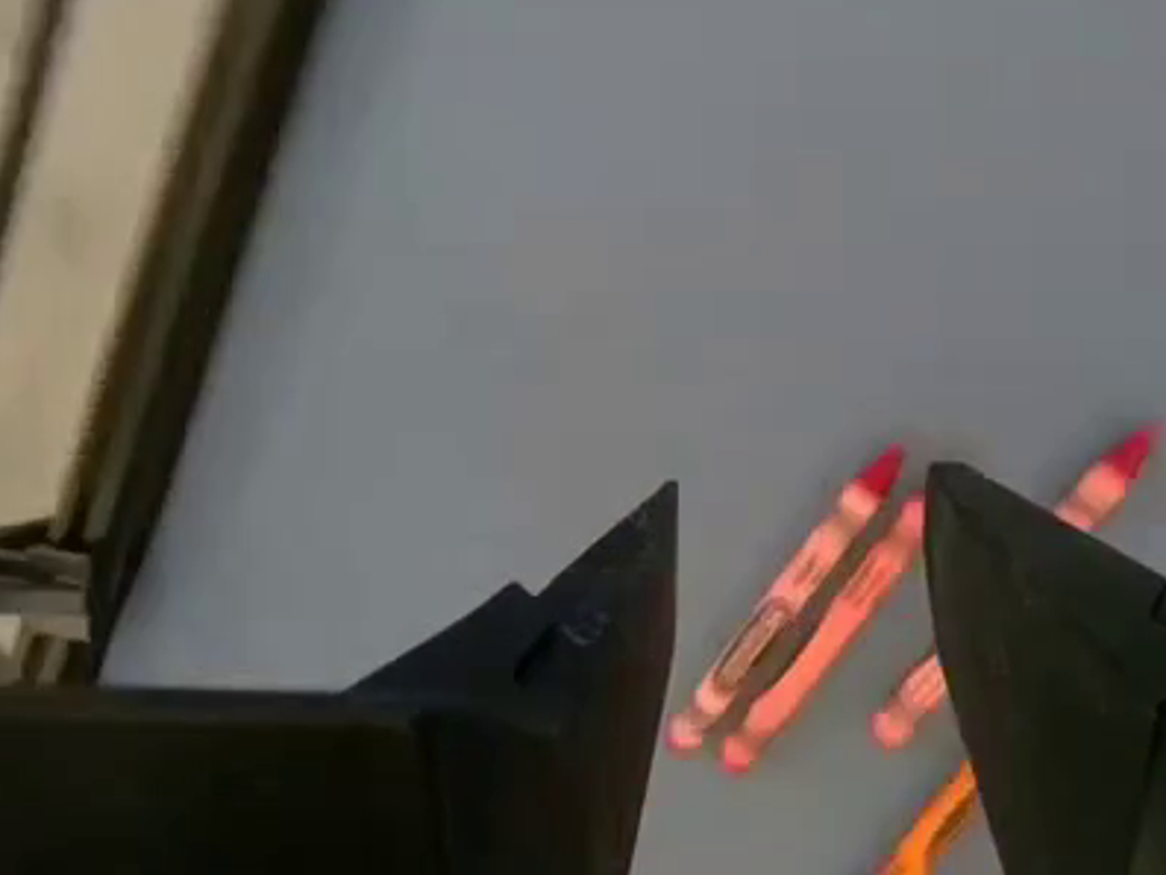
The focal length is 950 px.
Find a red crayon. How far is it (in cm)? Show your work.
Position in the image: (862, 494)
Edges: (673, 747), (900, 447)
Apparent span = √((900 − 673)² + (747 − 447)²) = 376 px
Real span ≈ 9.4 cm
Depth = focal length × real span / apparent span = 950 × 9.4 / 376 = 23.8 cm
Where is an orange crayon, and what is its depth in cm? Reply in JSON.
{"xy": [894, 553], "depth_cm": 21.4}
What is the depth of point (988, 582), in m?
0.08
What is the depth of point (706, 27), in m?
0.23
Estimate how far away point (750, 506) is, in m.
0.23
